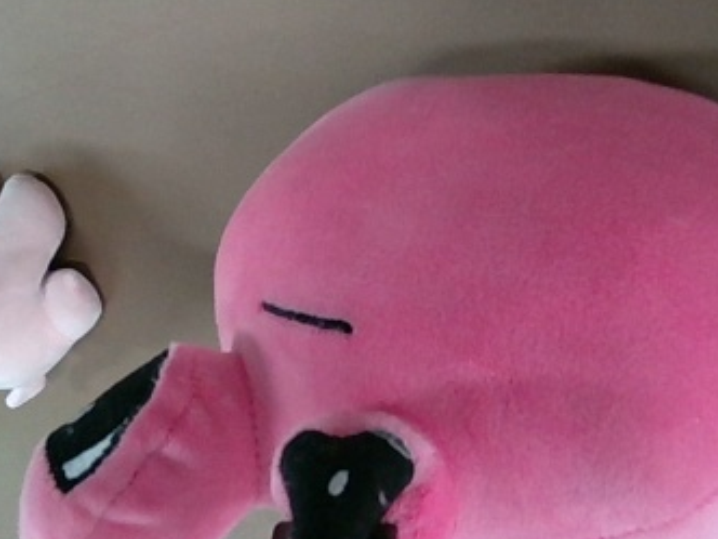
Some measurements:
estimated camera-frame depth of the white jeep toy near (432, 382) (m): Not found.
